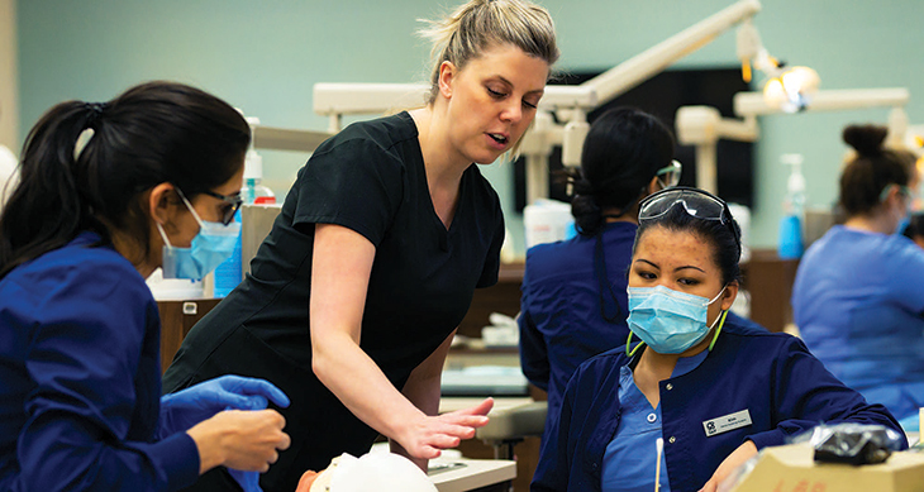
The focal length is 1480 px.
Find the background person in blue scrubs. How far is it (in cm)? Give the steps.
Position in the image: (596, 254)
Edge pixels: (546, 426), (644, 113)
Size in pixels = sqrt((644 - 546)**2 + (426 - 113)**2) = 328 px
Real size ~ 67.2 cm
Distance from the camera = focal length * real size / size in pixels = 1480 * 67.2 / 328 = 303.2 cm
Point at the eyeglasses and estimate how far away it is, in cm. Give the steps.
Position in the image: (690, 205)
Edge pixels: (642, 200), (730, 214)
Size in pixels = sqrt((730 - 642)**2 + (214 - 200)**2) = 89 px
Real size ~ 14.5 cm
Distance from the camera = focal length * real size / size in pixels = 1480 * 14.5 / 89 = 241.1 cm
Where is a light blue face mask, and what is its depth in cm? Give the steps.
Position in the image: (668, 319)
Edge pixels: (629, 315), (723, 323)
Size in pixels = sqrt((723 - 629)**2 + (323 - 315)**2) = 94 px
Real size ~ 14.8 cm
Distance from the camera = focal length * real size / size in pixels = 1480 * 14.8 / 94 = 233.0 cm
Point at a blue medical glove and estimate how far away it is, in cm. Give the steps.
Position in the image: (215, 401)
Edge pixels: (161, 414), (279, 388)
Size in pixels = sqrt((279 - 161)**2 + (414 - 388)**2) = 121 px
Real size ~ 17.0 cm
Distance from the camera = focal length * real size / size in pixels = 1480 * 17.0 / 121 = 207.9 cm
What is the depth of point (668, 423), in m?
2.300
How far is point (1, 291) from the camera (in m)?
1.851
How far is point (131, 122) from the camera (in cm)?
194.6
